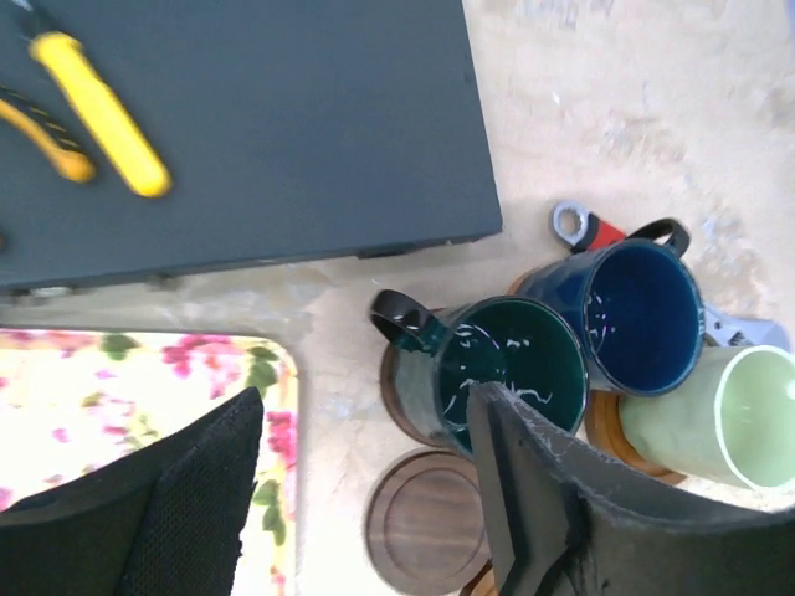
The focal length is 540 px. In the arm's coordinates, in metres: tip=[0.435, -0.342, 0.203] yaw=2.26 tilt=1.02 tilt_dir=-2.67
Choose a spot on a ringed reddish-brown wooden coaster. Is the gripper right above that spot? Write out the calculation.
Ringed reddish-brown wooden coaster: at (426, 528)
Spot straight below the gripper: (291, 388)
Gap right in the image: about 0.089 m
Gap up in the image: about -0.086 m
Image right, in the arm's axes = (cos(yaw), sin(yaw)) = (cos(2.26), sin(2.26)) = (-0.636, 0.772)
Image up, in the arm's axes = (-sin(yaw), cos(yaw)) = (-0.772, -0.636)
Move = gap right * image right + gap up * image up = 0.089 * (-0.636, 0.772) + (-0.086) * (-0.772, -0.636) = (0.010, 0.123) m
Goal = tip + move = (0.435, -0.342) + (0.010, 0.123) = (0.445, -0.219) m
Distance to move = sqrt(0.010^2 + 0.123^2) = 0.123 m
Lined up (within 0.02 m)? 0.123 >= 0.02, so no
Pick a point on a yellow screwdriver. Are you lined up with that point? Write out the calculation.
Yellow screwdriver: at (56, 50)
Spot straight below the gripper: (291, 388)
Gap right in the image: about -0.120 m
Gap up in the image: about 0.155 m
Image right, in the arm's axes = (cos(yaw), sin(yaw)) = (cos(2.26), sin(2.26)) = (-0.636, 0.772)
Image up, in the arm's axes = (-sin(yaw), cos(yaw)) = (-0.772, -0.636)
Move = gap right * image right + gap up * image up = -0.120 * (-0.636, 0.772) + 0.155 * (-0.772, -0.636) = (-0.043, -0.191) m
Goal = tip + move = (0.435, -0.342) + (-0.043, -0.191) = (0.392, -0.533) m
Distance to move = sqrt((-0.043)^2 + (-0.191)^2) = 0.196 m
Lined up (within 0.02 m)? 0.196 >= 0.02, so no
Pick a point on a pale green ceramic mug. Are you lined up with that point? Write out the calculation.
Pale green ceramic mug: at (758, 394)
Spot straight below the gripper: (291, 388)
Gap right in the image: about 0.302 m
Gap up in the image: about -0.004 m
Image right, in the arm's axes = (cos(yaw), sin(yaw)) = (cos(2.26), sin(2.26)) = (-0.636, 0.772)
Image up, in the arm's axes = (-sin(yaw), cos(yaw)) = (-0.772, -0.636)
Move = gap right * image right + gap up * image up = 0.302 * (-0.636, 0.772) + (-0.004) * (-0.772, -0.636) = (-0.189, 0.236) m
Goal = tip + move = (0.435, -0.342) + (-0.189, 0.236) = (0.246, -0.106) m
Distance to move = sqrt((-0.189)^2 + 0.236^2) = 0.302 m
Lined up (within 0.02 m)? 0.302 >= 0.02, so no
